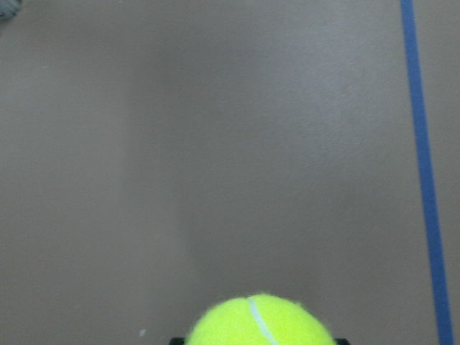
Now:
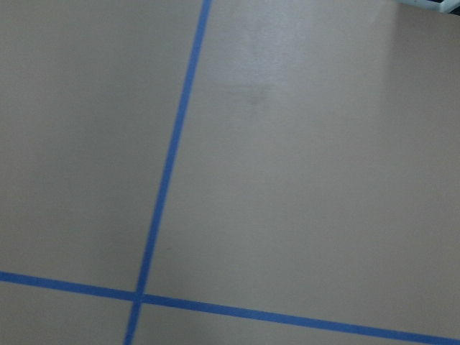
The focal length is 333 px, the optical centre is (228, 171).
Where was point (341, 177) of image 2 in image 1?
out of view
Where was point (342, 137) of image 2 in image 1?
out of view
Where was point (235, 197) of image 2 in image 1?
out of view
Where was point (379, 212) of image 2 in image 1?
out of view
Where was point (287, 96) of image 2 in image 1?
out of view
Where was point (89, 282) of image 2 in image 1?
out of view
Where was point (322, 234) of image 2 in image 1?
out of view
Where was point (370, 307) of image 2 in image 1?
out of view
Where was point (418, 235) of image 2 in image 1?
out of view
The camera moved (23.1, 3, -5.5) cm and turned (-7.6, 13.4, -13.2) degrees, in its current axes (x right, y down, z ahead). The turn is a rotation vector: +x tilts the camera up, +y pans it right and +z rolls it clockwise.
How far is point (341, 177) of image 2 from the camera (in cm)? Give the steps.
Match in image 1: out of view, so can't triangulate
Estimated depth ≈ 37.6 cm
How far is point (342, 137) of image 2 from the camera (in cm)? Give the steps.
Match in image 1: out of view, so can't triangulate
Estimated depth ≈ 38.2 cm
